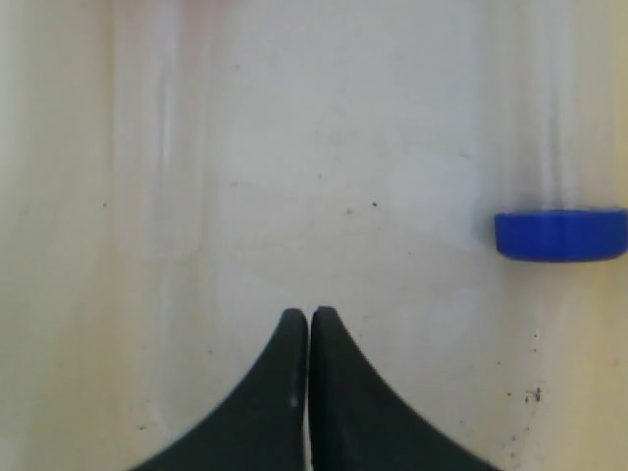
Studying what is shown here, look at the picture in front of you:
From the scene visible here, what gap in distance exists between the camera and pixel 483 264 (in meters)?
0.159

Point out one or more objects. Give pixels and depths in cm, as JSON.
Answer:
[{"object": "blue-capped tube", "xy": [560, 235], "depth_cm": 13.3}]

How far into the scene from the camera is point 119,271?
0.544ft

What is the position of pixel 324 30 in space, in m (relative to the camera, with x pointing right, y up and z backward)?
(0.004, 0.059, -0.155)

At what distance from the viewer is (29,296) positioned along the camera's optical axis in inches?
7.04

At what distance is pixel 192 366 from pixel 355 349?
0.099 m

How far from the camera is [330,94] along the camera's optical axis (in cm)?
15.8

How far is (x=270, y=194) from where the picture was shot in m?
0.164

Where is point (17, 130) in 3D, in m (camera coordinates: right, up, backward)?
(-0.104, 0.030, -0.172)

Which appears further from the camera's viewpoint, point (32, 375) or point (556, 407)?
point (32, 375)

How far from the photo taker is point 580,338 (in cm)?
15.5

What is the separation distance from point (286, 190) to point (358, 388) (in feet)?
0.301

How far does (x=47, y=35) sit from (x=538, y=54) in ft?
0.516

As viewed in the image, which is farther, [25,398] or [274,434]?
[25,398]

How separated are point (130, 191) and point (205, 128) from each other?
33 mm

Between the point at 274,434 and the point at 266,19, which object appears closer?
the point at 274,434

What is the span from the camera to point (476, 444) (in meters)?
0.168

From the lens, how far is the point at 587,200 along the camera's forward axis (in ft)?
0.485
